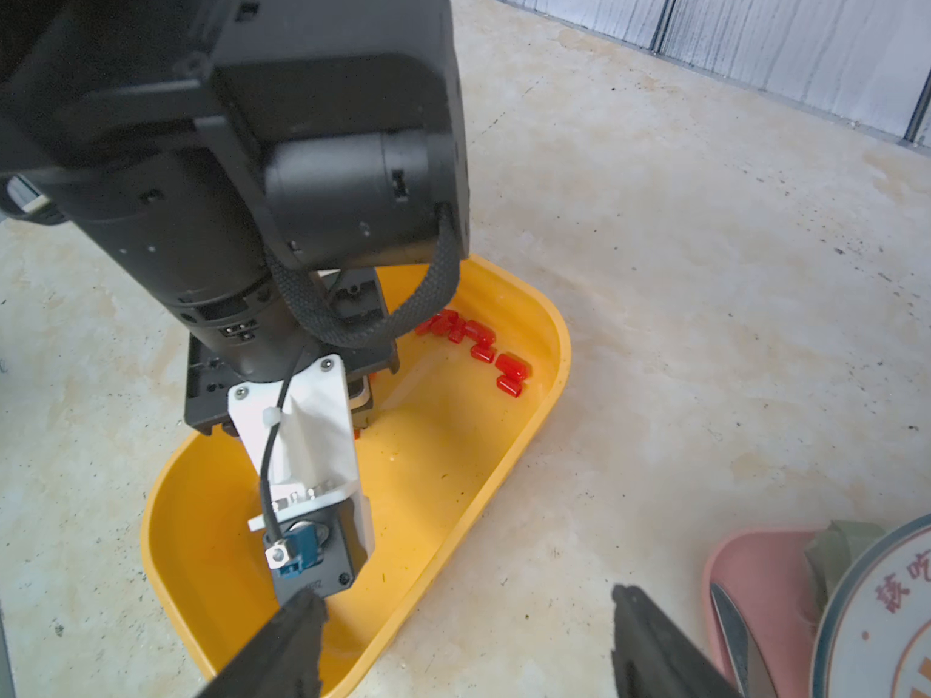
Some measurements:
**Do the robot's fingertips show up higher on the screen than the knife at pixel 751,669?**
Yes.

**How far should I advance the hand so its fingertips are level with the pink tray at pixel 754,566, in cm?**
8.6 cm forward.

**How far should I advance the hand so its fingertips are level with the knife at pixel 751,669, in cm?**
5.3 cm forward.

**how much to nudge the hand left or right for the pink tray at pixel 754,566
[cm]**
Approximately 14.9 cm to the right.

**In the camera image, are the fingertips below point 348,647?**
No.

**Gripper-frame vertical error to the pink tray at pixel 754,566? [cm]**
Go 9.8 cm down.

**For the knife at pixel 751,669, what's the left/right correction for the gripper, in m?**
Probably 0.136 m to the right.

